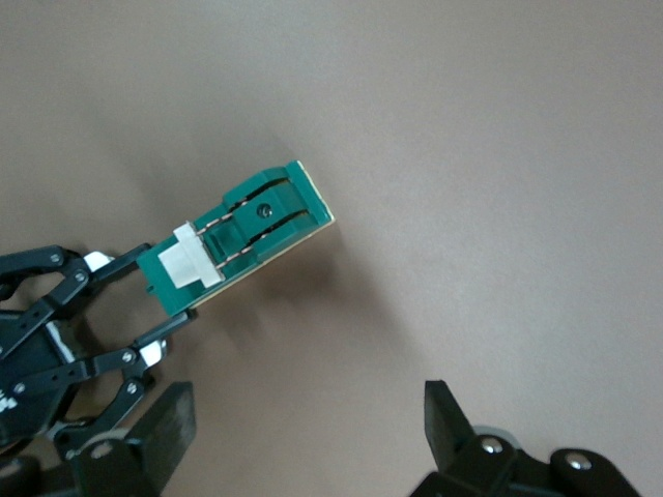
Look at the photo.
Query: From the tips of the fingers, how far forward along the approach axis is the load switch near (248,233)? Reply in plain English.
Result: Projected onto the approach axis, the distance from the fingertips to the load switch near (248,233) comes to 0.071 m.
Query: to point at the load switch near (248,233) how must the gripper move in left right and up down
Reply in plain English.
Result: In the plane at right angles to the fingers, the tool must move to align with the load switch near (248,233) by 0.037 m to the left and 0.061 m up.
